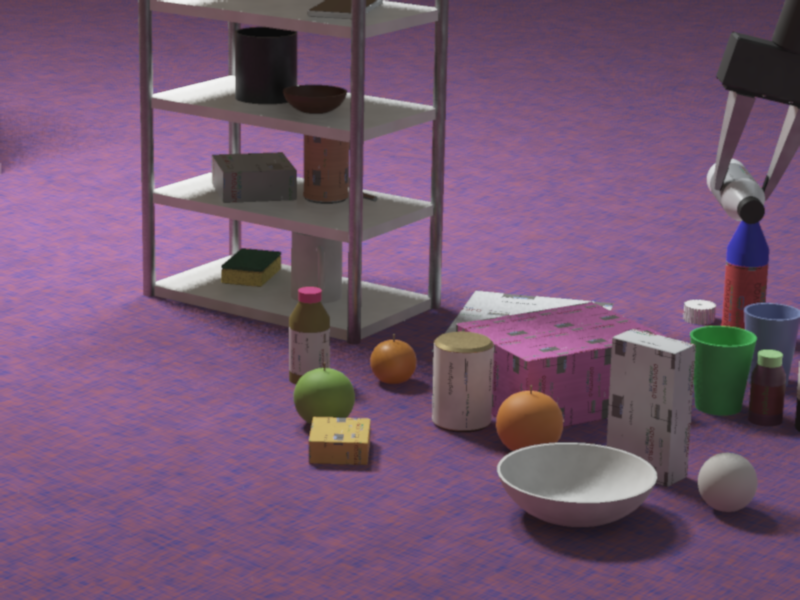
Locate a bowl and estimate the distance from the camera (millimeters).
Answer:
[315, 98], 2930 millimeters

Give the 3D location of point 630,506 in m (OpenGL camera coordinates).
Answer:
(0.252, -0.226, -2.309)

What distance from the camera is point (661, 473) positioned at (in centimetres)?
246.1

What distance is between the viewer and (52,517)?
7.675 ft

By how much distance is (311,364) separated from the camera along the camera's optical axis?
2.759 metres

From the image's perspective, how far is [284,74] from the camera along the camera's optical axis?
301.4 centimetres

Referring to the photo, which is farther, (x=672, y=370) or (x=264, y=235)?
(x=264, y=235)

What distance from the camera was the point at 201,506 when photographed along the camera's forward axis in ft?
7.800

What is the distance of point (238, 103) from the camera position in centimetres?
302.0

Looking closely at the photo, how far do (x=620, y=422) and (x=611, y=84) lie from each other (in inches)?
92.08

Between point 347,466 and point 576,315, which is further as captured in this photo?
point 576,315

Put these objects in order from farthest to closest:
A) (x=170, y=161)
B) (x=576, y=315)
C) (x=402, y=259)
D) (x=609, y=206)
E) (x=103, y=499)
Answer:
(x=170, y=161) > (x=609, y=206) > (x=402, y=259) > (x=576, y=315) > (x=103, y=499)

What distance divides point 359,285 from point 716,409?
53.5cm

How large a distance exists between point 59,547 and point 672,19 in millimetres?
3626

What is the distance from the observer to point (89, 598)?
214.4 centimetres

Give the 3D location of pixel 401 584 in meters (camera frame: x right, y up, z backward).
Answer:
(0.002, -0.295, -2.191)

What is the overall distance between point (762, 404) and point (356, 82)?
688 mm

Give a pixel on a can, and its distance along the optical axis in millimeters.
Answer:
(462, 381), 2593 millimeters

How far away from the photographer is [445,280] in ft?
10.637
